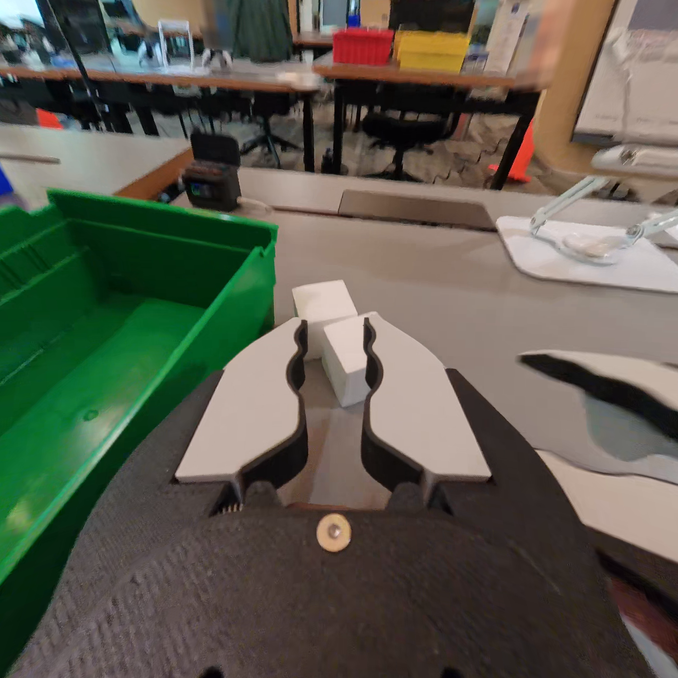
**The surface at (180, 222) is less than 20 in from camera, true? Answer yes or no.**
Yes

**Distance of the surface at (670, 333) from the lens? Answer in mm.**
I'd say 309 mm.

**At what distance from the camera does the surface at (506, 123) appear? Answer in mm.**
The surface at (506, 123) sits about 4124 mm away.

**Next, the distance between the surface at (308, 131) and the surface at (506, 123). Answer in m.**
Approximately 4.019 m.

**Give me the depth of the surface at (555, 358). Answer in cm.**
It's about 15.7 cm away.

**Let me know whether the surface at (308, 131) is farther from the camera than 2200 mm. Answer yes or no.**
No

